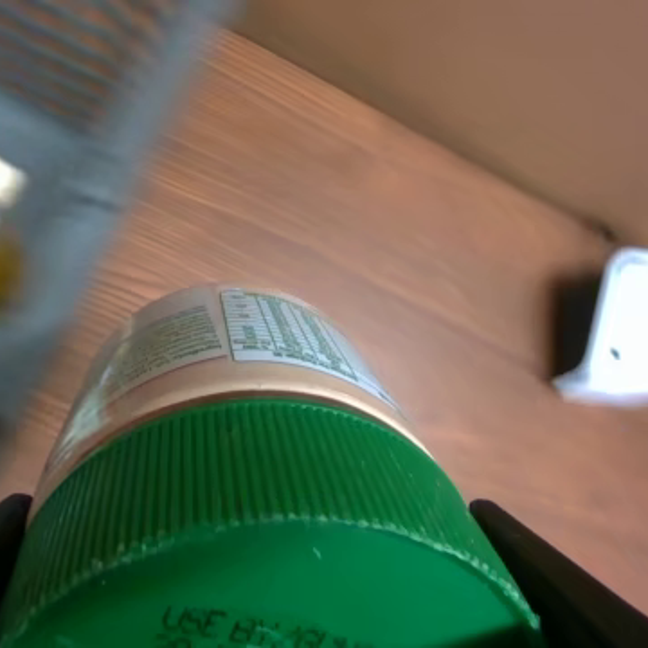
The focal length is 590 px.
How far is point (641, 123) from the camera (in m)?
0.474
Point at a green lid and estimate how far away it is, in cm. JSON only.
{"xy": [260, 524], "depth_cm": 6.3}
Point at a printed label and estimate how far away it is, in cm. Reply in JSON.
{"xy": [276, 332], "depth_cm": 10.3}
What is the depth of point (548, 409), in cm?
55.4
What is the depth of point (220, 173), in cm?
53.1
